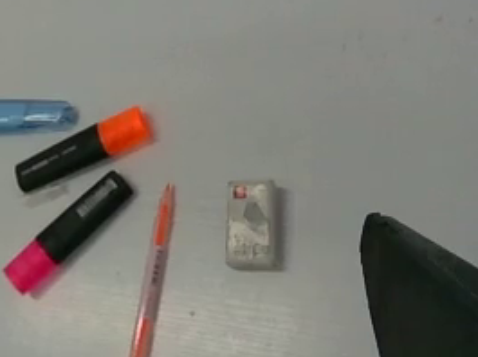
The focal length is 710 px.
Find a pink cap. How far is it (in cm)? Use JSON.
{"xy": [33, 265], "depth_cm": 48.6}
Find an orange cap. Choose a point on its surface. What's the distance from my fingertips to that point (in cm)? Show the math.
Where the fingertips would meet: at (155, 230), depth ≈ 14.9 cm
Orange cap: at (125, 130), depth ≈ 50.0 cm
Forward = object depth - fingertip depth = 50.0 - 14.9 = 35.1 cm
Right of the fingertips ≈ -3.5 cm
Down from the fingertips ≈ -2.5 cm
Distance = √(forward² + right² + down²) = √(35.1² + (-3.5)² + (-2.5)²) = 35.4 cm
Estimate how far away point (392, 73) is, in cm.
46.6
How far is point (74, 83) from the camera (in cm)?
54.8
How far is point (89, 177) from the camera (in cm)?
51.4
